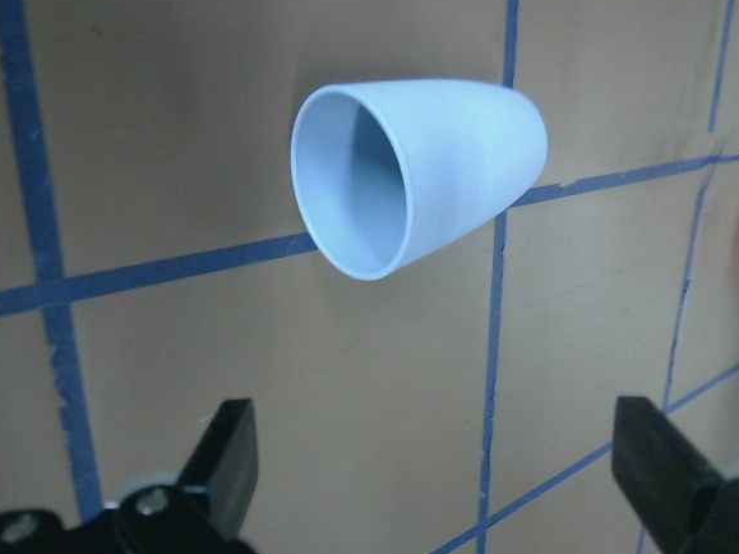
| camera depth of the point at <393, 443> (metres) | 0.356 |
| camera depth of the point at <111, 476> (metres) | 0.260 |
| camera depth of the point at <309, 318> (metres) | 0.297 |
| camera depth of the point at <51, 407> (metres) | 0.238 |
| camera depth of the point at <165, 13> (metres) | 0.225 |
| camera depth of the point at <627, 485> (metres) | 0.135 |
| camera-to-point at <240, 55> distance (metres) | 0.244 |
| the point at <51, 407> → the point at <309, 318> length (metres) | 0.115 |
